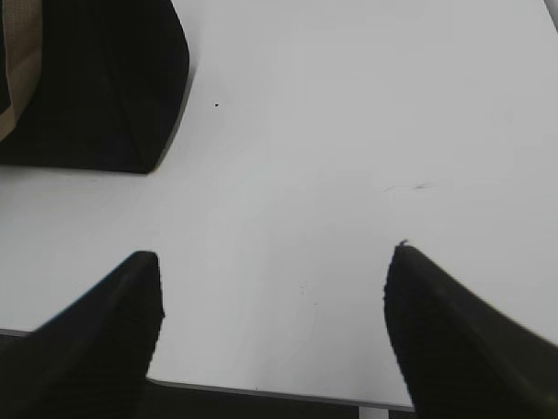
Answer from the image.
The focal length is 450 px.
the spot at <442, 168> vs the bag at <93, 80> farther - the spot at <442, 168>
real distance the spot at <229, 213> to the spot at <111, 88> - 136 mm
